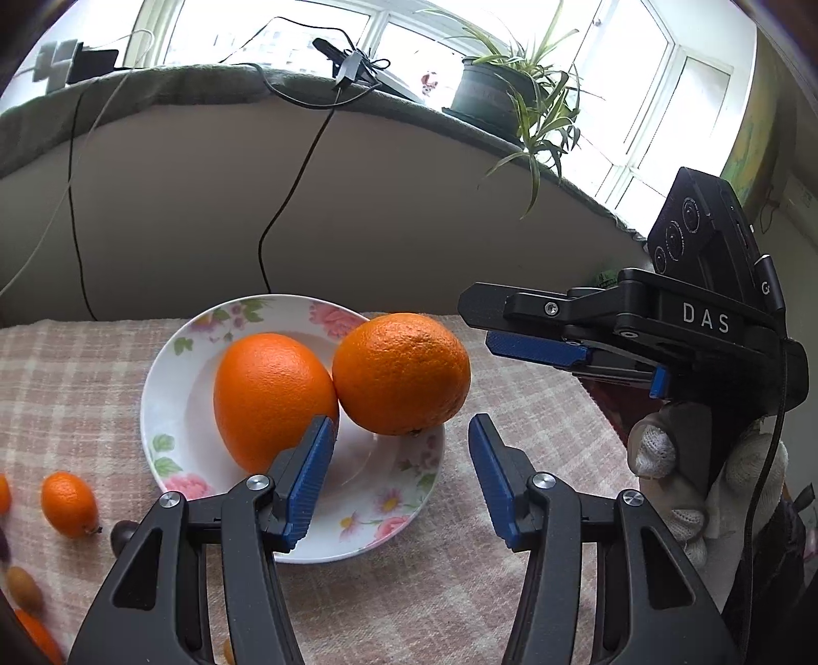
To end up at the floral plate near [379, 483], should the potted plant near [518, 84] be nudged left or right? left
Does the big orange near [402, 372] have a width below 9.4 cm? True or false? true
What displacement of the floral plate near [379, 483], in camera-frame left/right, up/down and forward/back, would make it coincide with the big orange near [402, 372]? Give it in centimetres. No need to be exact. 1 cm right; 7 cm up; 3 cm back
Tell me whether the big orange near [402, 372] needs to go down or up in the image to reach the potted plant. up
The big orange near [402, 372] stays put while the potted plant is moved to it. Is that move closer to the camera or farther from the camera? closer
